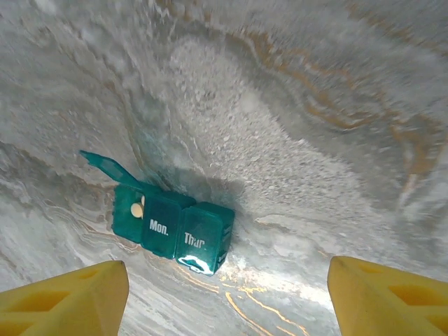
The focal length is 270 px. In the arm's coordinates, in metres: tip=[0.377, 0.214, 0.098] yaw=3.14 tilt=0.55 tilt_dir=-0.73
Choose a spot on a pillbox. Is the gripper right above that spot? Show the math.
Pillbox: at (171, 225)
Going straight down, the gripper lands at: (282, 214)
Offset right in the picture ≈ -0.065 m
Offset up in the picture ≈ -0.007 m
Picture right, in the arm's axes = (cos(yaw), sin(yaw)) = (cos(3.14), sin(3.14)) = (-1.000, 0.002)
Picture up, in the arm's axes = (-sin(yaw), cos(yaw)) = (-0.002, -1.000)
Move = offset right × picture right + offset up × picture up = -0.065 × (-1.000, 0.002) + (-0.007) × (-0.002, -1.000) = (0.065, 0.007) m
New position = tip + move = (0.377, 0.214) + (0.065, 0.007) = (0.442, 0.221) m
Distance to move = √(0.065² + 0.007²) = 0.065 m
Lined up (within 0.02 m)? 0.065 ≥ 0.02, so no
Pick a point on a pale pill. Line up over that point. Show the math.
Pale pill: at (134, 208)
Going straight down, the gripper lands at: (282, 214)
Offset right in the picture ≈ -0.103 m
Offset up in the picture ≈ -0.001 m
Picture right, in the arm's axes = (cos(yaw), sin(yaw)) = (cos(3.14), sin(3.14)) = (-1.000, 0.002)
Picture up, in the arm's axes = (-sin(yaw), cos(yaw)) = (-0.002, -1.000)
Move = offset right × picture right + offset up × picture up = -0.103 × (-1.000, 0.002) + (-0.001) × (-0.002, -1.000) = (0.103, 0.001) m
New position = tip + move = (0.377, 0.214) + (0.103, 0.001) = (0.480, 0.215) m
Distance to move = √(0.103² + 0.001²) = 0.103 m
Lined up before moving (within 0.02 m)? 0.103 ≥ 0.02, so no
